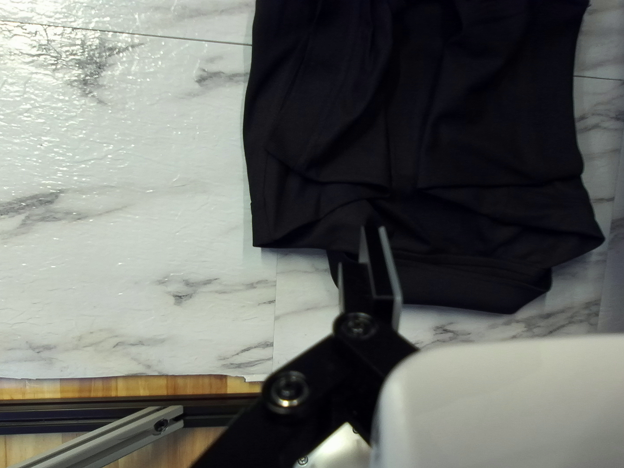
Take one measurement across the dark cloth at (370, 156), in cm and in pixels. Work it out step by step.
Actual size ~ 27.8 cm
Opposite edges: (246, 156), (581, 156)
Size in pixels = 581 - 246 = 335 px
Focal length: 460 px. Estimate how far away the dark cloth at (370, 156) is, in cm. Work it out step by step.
Distance = focal length * actual size / size in pixels = 460 * 27.8 / 335 = 38.2 cm
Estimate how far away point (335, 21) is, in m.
0.35
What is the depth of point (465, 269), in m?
0.39
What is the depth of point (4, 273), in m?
0.35
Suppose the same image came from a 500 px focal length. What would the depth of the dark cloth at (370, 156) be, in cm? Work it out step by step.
Distance = focal length * actual size / size in pixels = 500 * 27.8 / 335 = 41.5 cm
